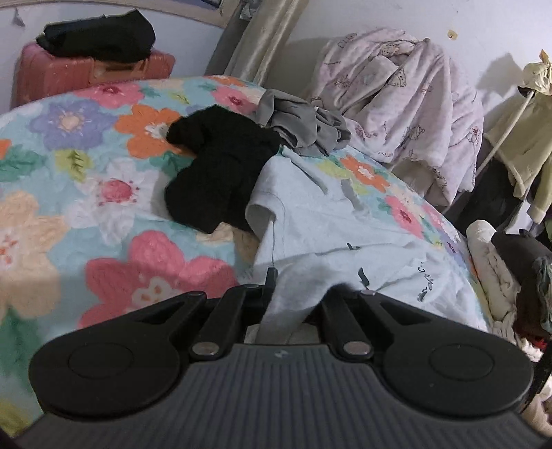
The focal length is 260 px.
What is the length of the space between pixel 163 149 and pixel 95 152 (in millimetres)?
110

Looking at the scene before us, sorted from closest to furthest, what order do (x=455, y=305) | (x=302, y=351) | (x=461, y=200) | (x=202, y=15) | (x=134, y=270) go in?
(x=302, y=351), (x=134, y=270), (x=455, y=305), (x=202, y=15), (x=461, y=200)

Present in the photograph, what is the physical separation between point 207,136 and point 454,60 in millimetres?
1184

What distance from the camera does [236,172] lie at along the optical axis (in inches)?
12.55

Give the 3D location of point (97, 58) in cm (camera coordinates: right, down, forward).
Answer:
(-39.0, -33.7, 37.4)

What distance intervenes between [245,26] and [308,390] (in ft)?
4.769

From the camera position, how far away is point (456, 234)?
33.78 inches

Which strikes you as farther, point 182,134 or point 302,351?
point 182,134

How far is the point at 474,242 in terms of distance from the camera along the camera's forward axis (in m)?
0.787

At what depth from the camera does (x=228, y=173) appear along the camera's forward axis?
0.309m

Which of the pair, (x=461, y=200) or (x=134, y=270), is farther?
(x=461, y=200)

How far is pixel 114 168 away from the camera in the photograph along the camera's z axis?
11.26 inches

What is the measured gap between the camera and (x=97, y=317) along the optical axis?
0.163 m

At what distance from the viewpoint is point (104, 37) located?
35.3cm

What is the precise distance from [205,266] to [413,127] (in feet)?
3.215

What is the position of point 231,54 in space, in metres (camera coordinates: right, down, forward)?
(-0.249, -0.843, 1.153)

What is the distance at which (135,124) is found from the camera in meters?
0.371

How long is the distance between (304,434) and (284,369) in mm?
20

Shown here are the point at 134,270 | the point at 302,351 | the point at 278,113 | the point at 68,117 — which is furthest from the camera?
the point at 278,113

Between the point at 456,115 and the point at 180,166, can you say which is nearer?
the point at 180,166

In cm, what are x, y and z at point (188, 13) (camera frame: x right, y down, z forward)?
(-38.1, -84.2, 78.7)

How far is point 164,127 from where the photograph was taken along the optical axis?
0.409 meters

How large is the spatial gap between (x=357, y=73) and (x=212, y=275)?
3.480 feet
